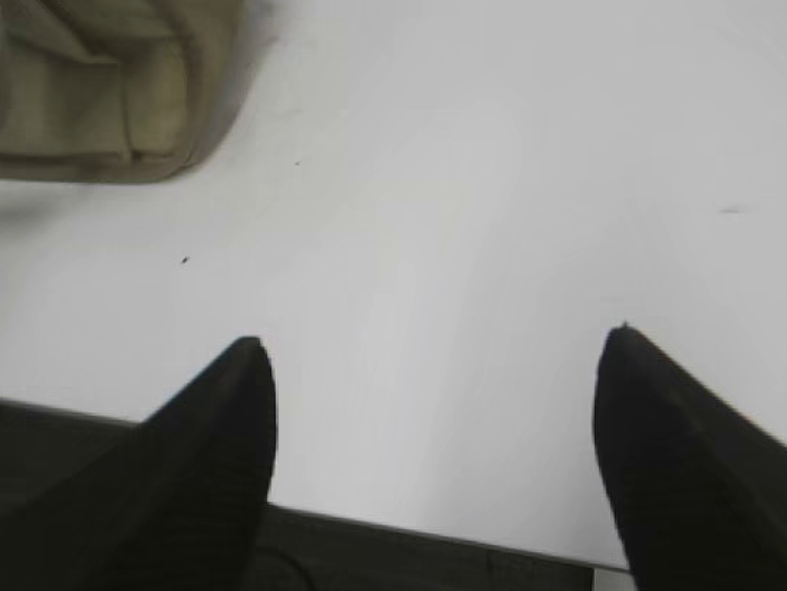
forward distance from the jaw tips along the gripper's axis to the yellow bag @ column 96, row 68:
10.4 in
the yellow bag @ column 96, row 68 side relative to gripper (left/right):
left
